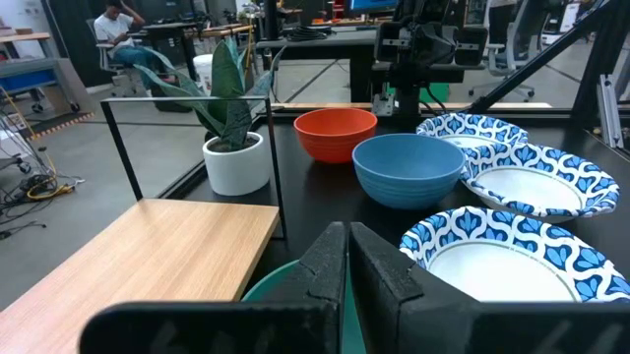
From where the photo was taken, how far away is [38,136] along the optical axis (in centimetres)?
354.1

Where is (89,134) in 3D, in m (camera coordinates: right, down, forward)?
(-2.541, -0.517, 3.509)

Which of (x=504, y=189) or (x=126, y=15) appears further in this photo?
(x=126, y=15)

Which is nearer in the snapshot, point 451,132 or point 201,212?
point 201,212

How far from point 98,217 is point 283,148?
6.476 feet

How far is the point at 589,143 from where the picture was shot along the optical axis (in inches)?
23.24

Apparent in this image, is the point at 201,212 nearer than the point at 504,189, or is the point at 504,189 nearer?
the point at 201,212

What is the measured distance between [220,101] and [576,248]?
1.392 ft

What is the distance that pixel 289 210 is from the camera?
17.95 inches

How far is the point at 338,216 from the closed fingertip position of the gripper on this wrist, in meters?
0.327

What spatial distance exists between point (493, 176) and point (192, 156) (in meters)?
2.714

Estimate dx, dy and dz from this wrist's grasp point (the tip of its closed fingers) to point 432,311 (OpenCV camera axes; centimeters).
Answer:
(0.7, 0.0, -6.4)

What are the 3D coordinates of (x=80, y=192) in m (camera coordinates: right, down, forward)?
(-1.788, 0.087, 2.376)

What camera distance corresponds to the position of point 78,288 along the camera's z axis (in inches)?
11.30

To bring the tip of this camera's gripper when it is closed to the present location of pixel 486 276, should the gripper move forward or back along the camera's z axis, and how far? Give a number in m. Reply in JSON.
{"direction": "forward", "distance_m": 0.213}

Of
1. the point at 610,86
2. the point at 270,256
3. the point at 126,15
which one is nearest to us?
the point at 270,256

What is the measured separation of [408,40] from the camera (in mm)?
514

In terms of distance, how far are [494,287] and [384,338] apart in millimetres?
299

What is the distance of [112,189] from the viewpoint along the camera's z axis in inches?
94.05

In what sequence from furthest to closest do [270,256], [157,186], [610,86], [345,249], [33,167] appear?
[33,167] > [157,186] > [610,86] > [270,256] > [345,249]

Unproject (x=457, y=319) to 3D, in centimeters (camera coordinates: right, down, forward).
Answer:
(1.7, 1.7, 3.9)

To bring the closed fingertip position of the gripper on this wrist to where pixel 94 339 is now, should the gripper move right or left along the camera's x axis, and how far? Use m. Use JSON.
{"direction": "left", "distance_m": 0.036}

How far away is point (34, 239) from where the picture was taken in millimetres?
1895

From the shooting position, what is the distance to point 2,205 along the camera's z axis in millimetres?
2271

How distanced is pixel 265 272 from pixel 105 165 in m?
3.032

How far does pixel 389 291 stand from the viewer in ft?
0.207

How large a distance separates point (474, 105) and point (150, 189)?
229.5 cm
